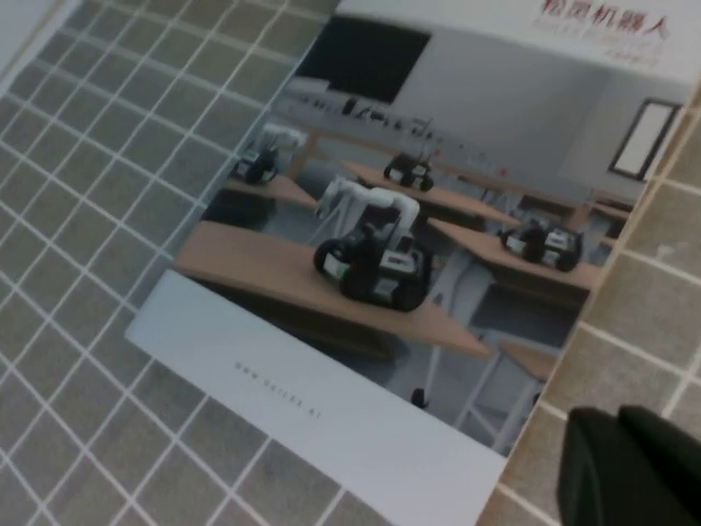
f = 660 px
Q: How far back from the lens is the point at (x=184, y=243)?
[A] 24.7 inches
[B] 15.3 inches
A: B
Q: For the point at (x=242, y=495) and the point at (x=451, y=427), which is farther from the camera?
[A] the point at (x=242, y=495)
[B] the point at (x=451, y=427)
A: A
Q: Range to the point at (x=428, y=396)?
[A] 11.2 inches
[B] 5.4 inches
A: A
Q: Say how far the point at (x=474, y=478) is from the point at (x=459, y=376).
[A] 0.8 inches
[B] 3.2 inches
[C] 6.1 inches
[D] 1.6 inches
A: D
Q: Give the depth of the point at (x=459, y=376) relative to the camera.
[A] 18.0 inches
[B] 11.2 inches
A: B
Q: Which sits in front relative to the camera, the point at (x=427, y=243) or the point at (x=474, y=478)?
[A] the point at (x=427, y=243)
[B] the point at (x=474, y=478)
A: B
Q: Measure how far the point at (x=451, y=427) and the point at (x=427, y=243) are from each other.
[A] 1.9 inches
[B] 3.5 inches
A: B
